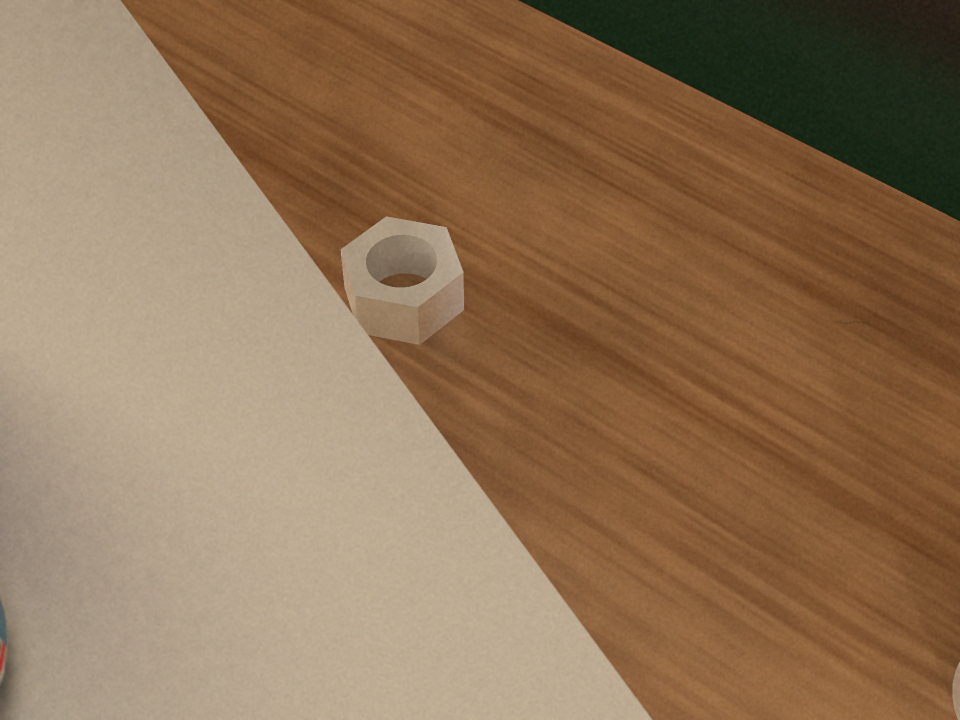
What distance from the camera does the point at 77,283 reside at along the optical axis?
341 mm

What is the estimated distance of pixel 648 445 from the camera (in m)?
0.535

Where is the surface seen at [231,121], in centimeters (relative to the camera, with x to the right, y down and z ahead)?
(-9.8, -9.4, 63.5)

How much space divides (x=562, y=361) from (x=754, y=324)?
2.76 inches

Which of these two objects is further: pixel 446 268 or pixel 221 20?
pixel 221 20

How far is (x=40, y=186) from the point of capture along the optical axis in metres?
0.359

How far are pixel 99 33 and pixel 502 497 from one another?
206mm

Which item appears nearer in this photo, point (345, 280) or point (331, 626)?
point (331, 626)

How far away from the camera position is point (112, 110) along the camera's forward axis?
375 millimetres

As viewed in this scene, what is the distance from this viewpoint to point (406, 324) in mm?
555

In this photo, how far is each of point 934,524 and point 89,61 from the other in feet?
0.981

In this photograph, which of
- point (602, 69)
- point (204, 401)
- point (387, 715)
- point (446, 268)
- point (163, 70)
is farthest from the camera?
point (602, 69)

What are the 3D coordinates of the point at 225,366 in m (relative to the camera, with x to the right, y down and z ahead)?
(-0.052, 0.001, 0.327)

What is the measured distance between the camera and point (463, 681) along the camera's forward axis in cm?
28.2

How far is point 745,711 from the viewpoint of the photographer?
1.558 ft

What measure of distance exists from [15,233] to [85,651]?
0.106 metres

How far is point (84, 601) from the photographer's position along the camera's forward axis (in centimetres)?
29.3
